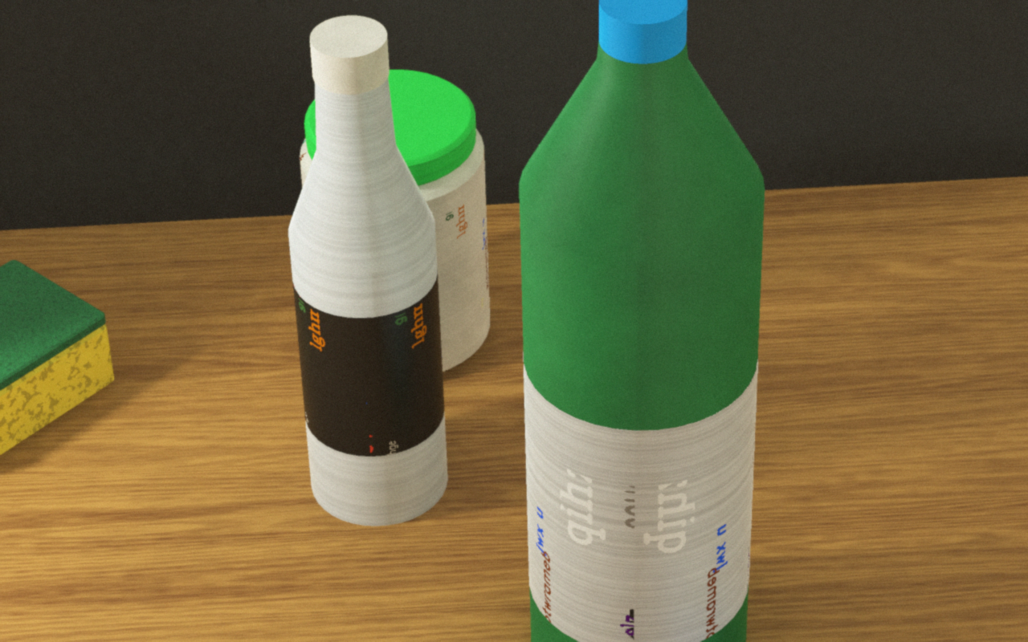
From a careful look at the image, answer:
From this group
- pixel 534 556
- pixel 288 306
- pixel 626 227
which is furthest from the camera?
pixel 288 306

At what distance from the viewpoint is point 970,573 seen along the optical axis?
1.18m

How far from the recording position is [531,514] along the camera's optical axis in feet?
3.58

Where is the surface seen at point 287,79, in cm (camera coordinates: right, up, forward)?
(-11.3, 12.0, 140.5)

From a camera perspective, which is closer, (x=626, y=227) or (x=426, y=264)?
(x=626, y=227)

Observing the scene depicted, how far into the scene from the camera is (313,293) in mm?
1143

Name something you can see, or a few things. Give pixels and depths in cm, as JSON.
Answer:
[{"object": "bottle", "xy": [366, 295], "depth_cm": 113.5}]

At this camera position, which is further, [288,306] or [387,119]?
[288,306]

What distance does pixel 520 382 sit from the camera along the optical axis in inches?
50.67

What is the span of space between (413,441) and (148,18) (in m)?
0.30

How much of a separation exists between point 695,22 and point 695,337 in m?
0.43

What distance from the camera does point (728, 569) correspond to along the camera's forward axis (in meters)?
1.09

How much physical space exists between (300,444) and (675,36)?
36.9cm

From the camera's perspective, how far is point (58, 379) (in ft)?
4.14

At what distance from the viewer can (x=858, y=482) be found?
4.032 ft

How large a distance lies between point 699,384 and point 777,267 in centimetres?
34.3

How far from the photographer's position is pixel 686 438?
3.376 feet

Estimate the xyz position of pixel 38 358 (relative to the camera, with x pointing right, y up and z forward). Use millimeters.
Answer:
(-210, -17, 1246)
